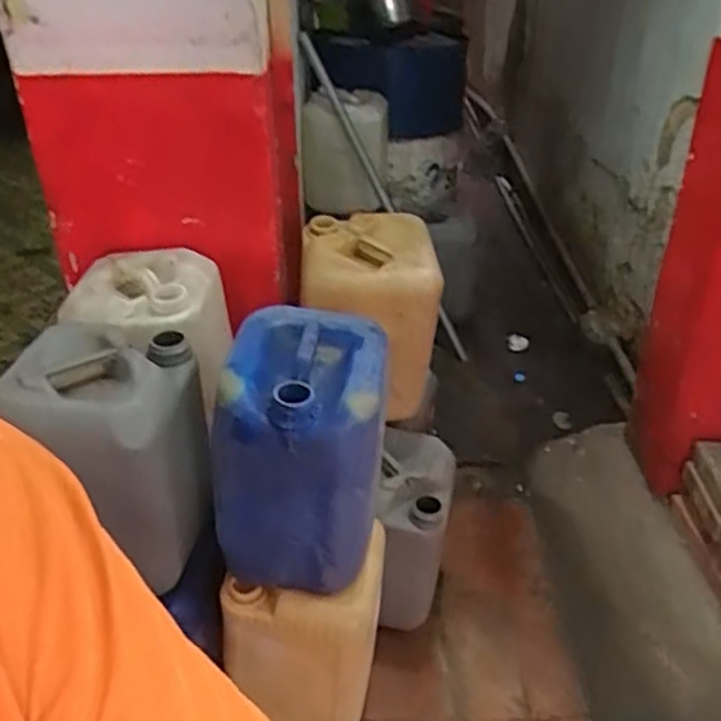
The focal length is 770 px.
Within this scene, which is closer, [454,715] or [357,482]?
[357,482]

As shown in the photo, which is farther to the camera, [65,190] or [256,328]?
[65,190]

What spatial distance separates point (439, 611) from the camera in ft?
5.747

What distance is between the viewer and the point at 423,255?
153.1 centimetres

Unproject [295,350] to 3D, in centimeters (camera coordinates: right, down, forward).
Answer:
(-10.4, -1.5, 122.3)

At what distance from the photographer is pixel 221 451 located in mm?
1171

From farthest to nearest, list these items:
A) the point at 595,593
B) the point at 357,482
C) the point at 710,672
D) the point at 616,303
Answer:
the point at 616,303 → the point at 595,593 → the point at 710,672 → the point at 357,482

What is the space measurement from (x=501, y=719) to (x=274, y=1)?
1727 mm

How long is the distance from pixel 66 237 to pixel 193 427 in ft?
2.245

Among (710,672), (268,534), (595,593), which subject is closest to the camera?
(268,534)

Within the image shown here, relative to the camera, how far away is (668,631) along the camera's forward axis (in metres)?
1.609

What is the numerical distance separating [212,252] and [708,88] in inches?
39.64

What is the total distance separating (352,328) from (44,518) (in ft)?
3.324

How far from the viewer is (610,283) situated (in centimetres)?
238.0

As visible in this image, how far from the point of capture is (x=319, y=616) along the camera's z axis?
127.4 cm

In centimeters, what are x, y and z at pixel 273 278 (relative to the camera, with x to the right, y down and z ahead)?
(-19.2, -18.1, 168.7)

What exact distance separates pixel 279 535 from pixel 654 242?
136.3cm

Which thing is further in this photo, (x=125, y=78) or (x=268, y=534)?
(x=125, y=78)

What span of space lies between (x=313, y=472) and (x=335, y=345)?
9.73 inches

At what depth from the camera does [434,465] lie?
156.2 cm

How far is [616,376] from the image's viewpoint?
2.385 m

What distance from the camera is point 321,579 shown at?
1.243m

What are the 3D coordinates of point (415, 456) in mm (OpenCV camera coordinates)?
(113, 198, 1574)
